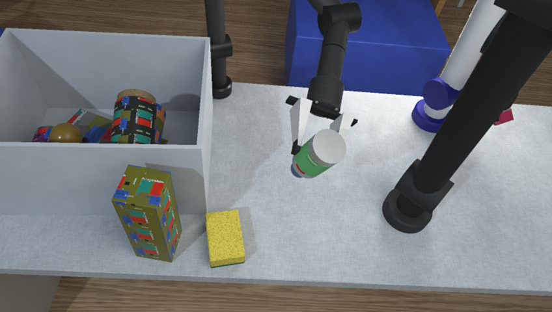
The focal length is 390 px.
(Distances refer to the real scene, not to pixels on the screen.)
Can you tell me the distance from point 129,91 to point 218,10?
267 millimetres

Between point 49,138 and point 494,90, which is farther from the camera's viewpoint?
point 49,138

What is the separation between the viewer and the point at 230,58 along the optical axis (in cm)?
225.0

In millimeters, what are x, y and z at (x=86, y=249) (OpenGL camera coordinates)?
(-359, -179, -747)

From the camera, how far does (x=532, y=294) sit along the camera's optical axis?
0.801 metres

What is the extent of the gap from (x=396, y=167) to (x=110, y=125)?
673 millimetres

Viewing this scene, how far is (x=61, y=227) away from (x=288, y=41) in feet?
5.259

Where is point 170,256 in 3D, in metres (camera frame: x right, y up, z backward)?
(-0.195, -0.186, -0.726)

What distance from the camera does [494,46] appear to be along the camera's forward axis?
44.6cm

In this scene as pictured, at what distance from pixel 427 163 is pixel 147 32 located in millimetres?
2082

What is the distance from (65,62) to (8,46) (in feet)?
0.341

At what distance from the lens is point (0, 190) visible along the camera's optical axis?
70.7 centimetres

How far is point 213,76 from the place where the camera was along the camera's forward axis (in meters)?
0.981

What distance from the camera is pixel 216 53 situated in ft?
2.993

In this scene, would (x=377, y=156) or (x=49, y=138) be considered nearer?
(x=49, y=138)

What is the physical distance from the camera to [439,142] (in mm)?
618

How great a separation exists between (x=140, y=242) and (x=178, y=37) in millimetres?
419

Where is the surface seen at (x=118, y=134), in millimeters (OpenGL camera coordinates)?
(-289, 39, -720)

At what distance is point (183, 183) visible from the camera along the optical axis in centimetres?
72.1

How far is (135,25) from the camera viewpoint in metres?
2.358

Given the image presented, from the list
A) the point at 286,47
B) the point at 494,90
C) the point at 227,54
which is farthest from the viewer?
the point at 286,47

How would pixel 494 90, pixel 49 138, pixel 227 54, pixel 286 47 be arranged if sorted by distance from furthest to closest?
pixel 286 47 → pixel 227 54 → pixel 49 138 → pixel 494 90

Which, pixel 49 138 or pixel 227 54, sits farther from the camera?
pixel 227 54
